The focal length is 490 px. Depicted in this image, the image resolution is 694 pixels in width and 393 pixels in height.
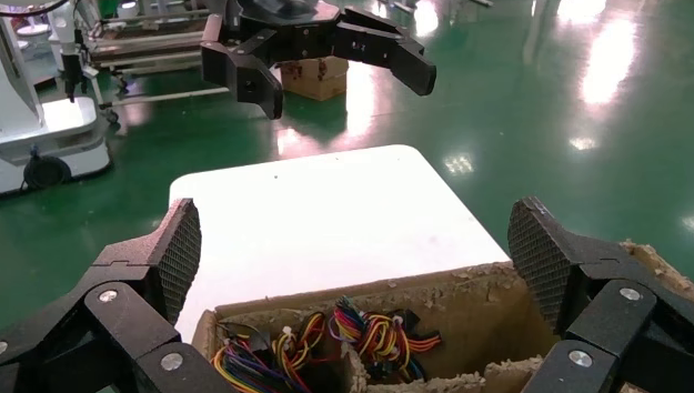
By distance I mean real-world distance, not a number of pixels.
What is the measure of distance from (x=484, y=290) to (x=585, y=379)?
0.349 metres

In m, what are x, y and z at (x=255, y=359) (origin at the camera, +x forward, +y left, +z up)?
(0.338, 0.064, -0.114)

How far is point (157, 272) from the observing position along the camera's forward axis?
110 mm

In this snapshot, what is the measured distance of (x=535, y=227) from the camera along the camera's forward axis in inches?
5.15

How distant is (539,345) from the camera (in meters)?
0.420

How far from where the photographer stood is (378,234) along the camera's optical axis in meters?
0.832

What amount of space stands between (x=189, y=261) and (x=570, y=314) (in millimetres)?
98

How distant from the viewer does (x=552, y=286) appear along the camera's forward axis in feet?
0.397

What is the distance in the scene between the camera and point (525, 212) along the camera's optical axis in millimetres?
137

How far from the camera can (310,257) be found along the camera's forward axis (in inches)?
30.84

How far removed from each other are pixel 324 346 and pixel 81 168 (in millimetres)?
2194

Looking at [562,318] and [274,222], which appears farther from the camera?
[274,222]

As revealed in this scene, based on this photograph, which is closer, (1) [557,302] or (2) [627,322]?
(2) [627,322]

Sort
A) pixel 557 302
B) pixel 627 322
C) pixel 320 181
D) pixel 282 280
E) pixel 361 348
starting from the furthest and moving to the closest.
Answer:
pixel 320 181
pixel 282 280
pixel 361 348
pixel 557 302
pixel 627 322

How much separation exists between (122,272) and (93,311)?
15 millimetres

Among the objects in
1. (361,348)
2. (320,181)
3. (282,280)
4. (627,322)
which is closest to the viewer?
(627,322)

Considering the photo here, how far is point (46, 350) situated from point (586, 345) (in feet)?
0.315

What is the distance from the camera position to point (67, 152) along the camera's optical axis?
2.144m

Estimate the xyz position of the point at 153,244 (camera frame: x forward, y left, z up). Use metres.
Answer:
(0.118, 0.048, -0.012)

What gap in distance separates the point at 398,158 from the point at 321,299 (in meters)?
0.703

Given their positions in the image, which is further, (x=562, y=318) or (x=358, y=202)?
(x=358, y=202)

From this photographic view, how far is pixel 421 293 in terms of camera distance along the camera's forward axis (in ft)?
1.318

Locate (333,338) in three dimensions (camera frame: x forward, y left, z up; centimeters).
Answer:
(37.7, 1.1, -10.9)
